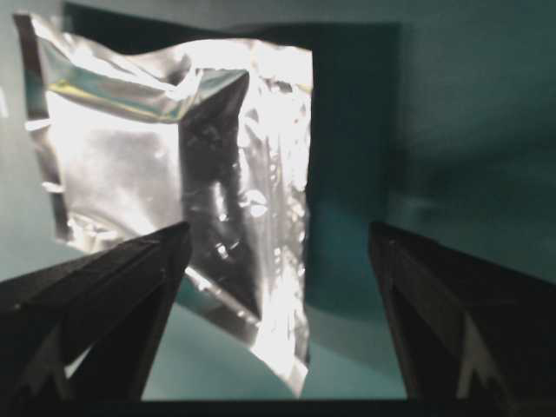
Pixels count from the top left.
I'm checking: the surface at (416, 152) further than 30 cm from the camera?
No
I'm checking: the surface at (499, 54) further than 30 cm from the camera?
No
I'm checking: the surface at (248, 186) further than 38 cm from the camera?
No
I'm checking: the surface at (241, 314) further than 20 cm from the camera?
Yes
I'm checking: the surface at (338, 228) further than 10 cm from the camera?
Yes
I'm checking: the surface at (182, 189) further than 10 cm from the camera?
Yes
